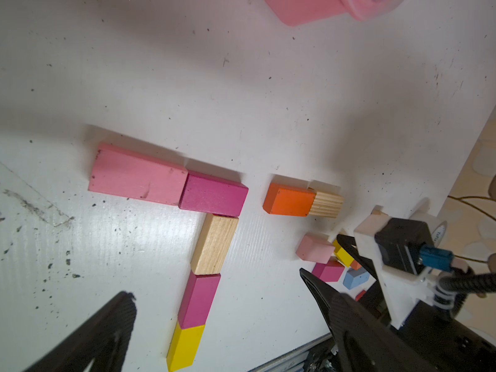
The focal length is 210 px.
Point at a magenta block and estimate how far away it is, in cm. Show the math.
Pixel: (215, 195)
Endpoints: (210, 213), (218, 177)
Size in pixels = √((218 - 210)² + (213 - 177)²) = 37 px
Physical size ≈ 3.1 cm
Distance from the camera = focal length × physical size / size in pixels = 210 × 3.1 / 37 = 17.6 cm
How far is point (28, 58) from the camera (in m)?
0.111
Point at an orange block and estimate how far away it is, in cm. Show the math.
Pixel: (288, 200)
Endpoints: (286, 215), (291, 186)
Size in pixels = √((291 - 286)² + (215 - 186)²) = 29 px
Physical size ≈ 3.1 cm
Distance from the camera = focal length × physical size / size in pixels = 210 × 3.1 / 29 = 22.4 cm
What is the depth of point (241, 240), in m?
0.234
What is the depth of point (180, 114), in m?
0.157
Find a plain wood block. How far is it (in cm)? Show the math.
Pixel: (219, 226)
Endpoints: (203, 274), (223, 216)
Size in pixels = √((223 - 203)² + (274 - 216)²) = 61 px
Physical size ≈ 6.0 cm
Distance from the camera = focal length × physical size / size in pixels = 210 × 6.0 / 61 = 20.7 cm
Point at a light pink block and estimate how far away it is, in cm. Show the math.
Pixel: (314, 250)
Endpoints: (312, 261), (318, 237)
Size in pixels = √((318 - 312)² + (261 - 237)²) = 25 px
Physical size ≈ 3.3 cm
Distance from the camera = focal length × physical size / size in pixels = 210 × 3.3 / 25 = 27.7 cm
